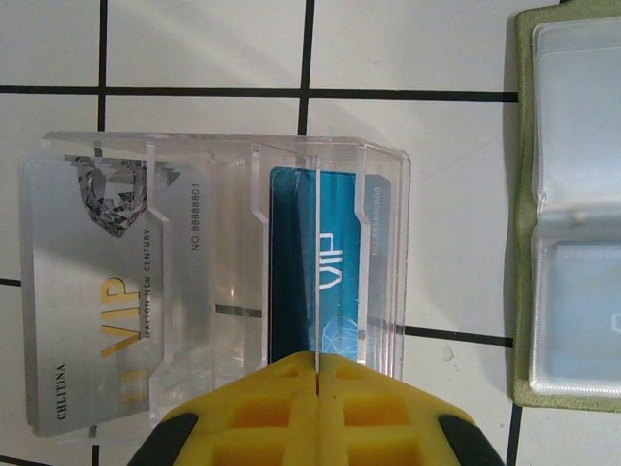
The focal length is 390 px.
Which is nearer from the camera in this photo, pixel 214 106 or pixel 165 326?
pixel 165 326

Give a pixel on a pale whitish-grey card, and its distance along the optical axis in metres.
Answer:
(97,291), 0.124 metres

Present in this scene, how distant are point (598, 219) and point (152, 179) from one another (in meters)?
0.161

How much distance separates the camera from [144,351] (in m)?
0.134

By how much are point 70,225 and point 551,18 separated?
0.188 metres

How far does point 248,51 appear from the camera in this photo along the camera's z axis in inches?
6.65

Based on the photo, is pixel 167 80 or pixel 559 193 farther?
pixel 167 80

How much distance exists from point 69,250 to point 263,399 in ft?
0.281

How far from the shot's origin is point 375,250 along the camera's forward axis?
159 millimetres

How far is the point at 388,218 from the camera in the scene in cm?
15.9

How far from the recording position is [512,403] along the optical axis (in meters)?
0.160

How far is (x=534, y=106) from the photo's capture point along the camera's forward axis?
0.147 m

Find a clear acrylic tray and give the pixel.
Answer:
(388, 243)

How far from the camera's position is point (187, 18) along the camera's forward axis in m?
0.173

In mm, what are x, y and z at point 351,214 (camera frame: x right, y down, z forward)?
(15, -8, 138)

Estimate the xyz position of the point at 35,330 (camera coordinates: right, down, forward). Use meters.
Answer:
(-0.083, 0.029, 0.115)

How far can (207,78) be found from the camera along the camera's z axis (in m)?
0.173

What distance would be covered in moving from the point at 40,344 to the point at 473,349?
159 mm

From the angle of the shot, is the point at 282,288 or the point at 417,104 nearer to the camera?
the point at 282,288
